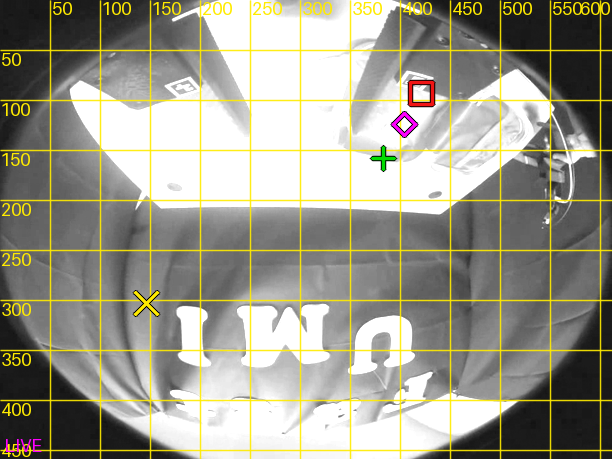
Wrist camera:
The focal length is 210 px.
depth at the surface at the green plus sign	38.2 centimeters.
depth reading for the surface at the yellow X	60.9 centimeters.
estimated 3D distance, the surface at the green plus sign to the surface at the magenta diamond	10.0 centimeters.
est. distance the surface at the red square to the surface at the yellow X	100.9 centimeters.
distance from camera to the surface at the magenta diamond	33.3 centimeters.
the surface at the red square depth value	7.2 centimeters.
